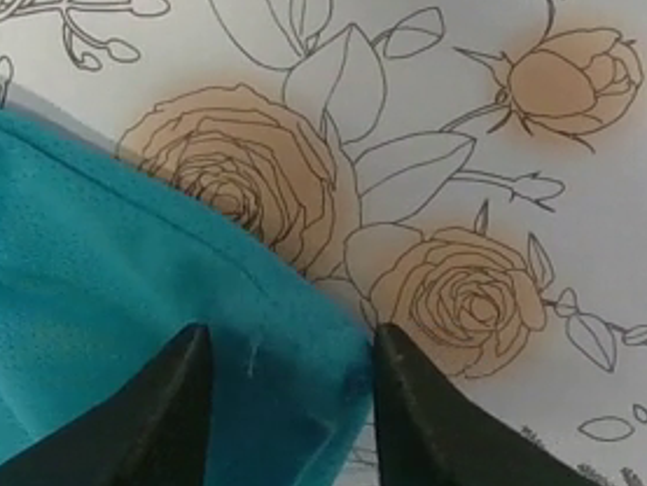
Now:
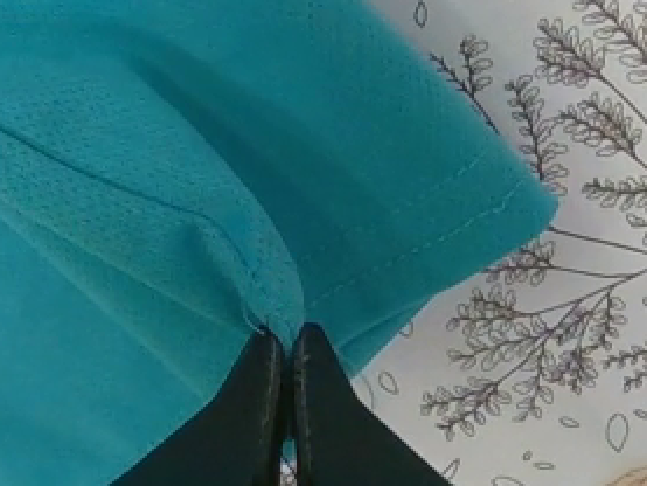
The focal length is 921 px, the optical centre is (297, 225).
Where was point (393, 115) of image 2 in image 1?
out of view
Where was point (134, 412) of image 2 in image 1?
out of view
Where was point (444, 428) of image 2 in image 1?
out of view
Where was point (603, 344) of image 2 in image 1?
out of view
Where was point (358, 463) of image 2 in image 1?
on the gripper
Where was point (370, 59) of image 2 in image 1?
out of view
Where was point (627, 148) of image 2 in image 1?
out of view
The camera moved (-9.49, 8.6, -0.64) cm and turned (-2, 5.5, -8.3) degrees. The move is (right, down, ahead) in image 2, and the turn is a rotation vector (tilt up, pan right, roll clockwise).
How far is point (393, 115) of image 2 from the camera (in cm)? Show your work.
Same point in image 1: out of view, so can't triangulate
Depth by eye ~ 17.2 cm
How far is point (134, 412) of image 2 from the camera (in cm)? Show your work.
Same point in image 1: out of view, so can't triangulate
Depth by eye ~ 21.0 cm
